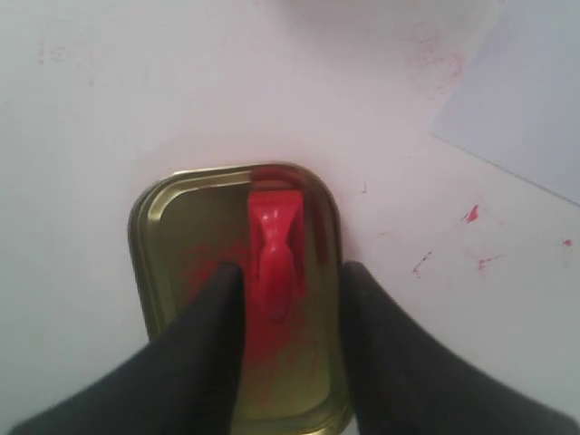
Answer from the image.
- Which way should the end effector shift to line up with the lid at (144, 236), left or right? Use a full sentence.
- To reach the lid at (144, 236), the hand has to go left.
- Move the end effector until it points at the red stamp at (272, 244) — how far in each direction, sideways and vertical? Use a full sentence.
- To center the red stamp at (272, 244) on the tool axis, the gripper moves 0.5cm left and 0.3cm up.
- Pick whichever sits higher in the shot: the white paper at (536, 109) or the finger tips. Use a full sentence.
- The white paper at (536, 109) is higher in the shot.
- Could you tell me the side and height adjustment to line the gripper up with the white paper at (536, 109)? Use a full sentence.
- To point right at the white paper at (536, 109), I need to shift 10.4cm right and 4.1cm up.
